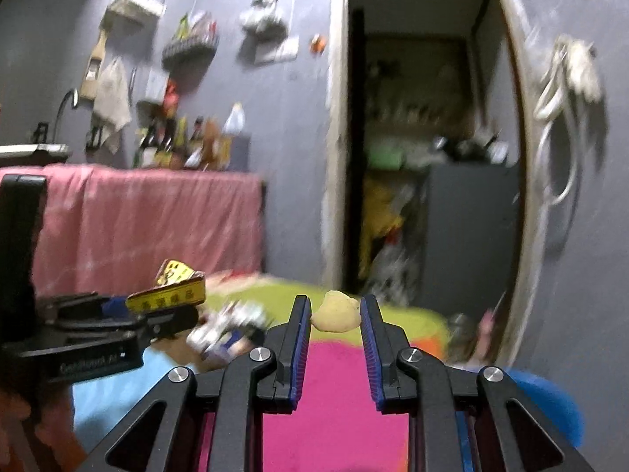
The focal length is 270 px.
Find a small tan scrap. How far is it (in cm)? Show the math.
Position in the image: (336, 314)
Edge pixels: (336, 290), (336, 333)
Span in pixels = 333 − 290 = 43 px
Real span ≈ 2.0 cm
Depth = focal length × real span ÷ span in pixels = 270 × 2.0 ÷ 43 = 12.6 cm
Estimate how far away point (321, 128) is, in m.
0.850
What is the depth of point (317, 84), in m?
0.826
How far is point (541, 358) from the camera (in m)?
0.693
